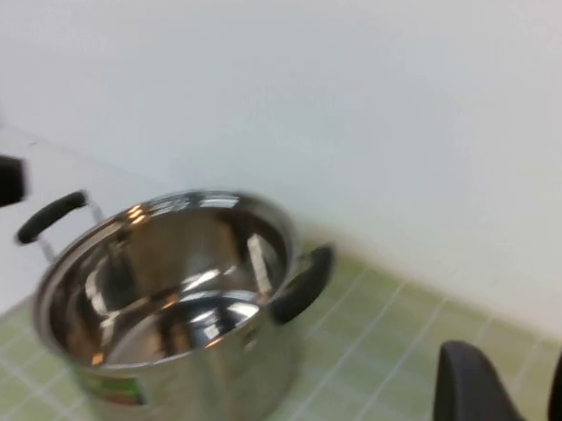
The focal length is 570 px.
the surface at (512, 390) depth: 19.9 inches
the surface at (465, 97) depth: 18.6 inches
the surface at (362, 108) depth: 21.6 inches
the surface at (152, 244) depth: 23.7 inches
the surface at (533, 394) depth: 19.6 inches
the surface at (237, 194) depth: 22.9 inches
